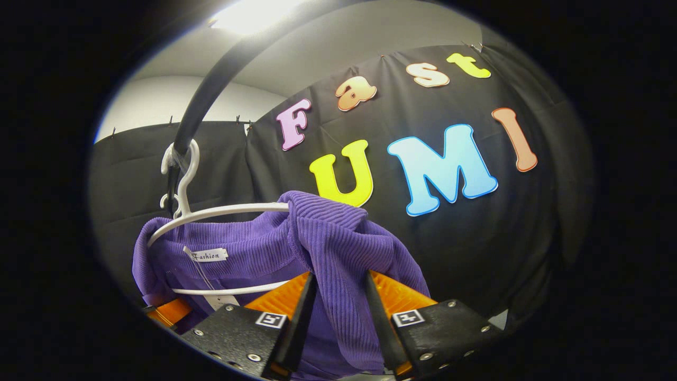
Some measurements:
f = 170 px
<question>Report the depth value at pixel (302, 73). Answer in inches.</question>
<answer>Looks like 64.2 in.</answer>
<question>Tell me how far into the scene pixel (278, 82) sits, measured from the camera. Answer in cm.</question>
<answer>Around 167.7 cm.</answer>
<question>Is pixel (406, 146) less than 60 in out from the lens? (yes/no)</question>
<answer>Yes.</answer>
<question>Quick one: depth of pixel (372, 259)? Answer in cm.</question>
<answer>Roughly 13.4 cm from the viewpoint.</answer>
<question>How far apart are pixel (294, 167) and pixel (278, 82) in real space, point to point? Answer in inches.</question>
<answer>About 70.5 in.</answer>
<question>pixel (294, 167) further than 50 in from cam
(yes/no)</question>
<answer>No.</answer>
